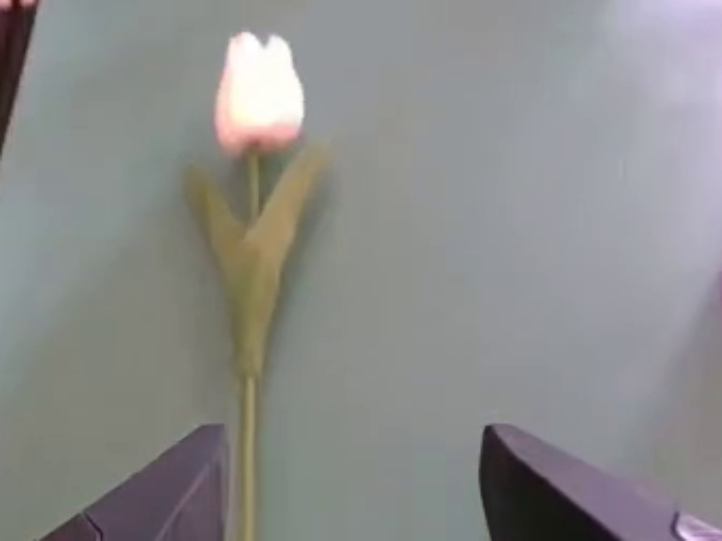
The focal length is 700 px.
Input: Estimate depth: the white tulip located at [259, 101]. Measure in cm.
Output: Relative to the camera, the white tulip located at [259, 101] sits at a depth of 25.0 cm.
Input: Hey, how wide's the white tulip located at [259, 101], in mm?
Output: The span of the white tulip located at [259, 101] from edge to edge is 31 mm.
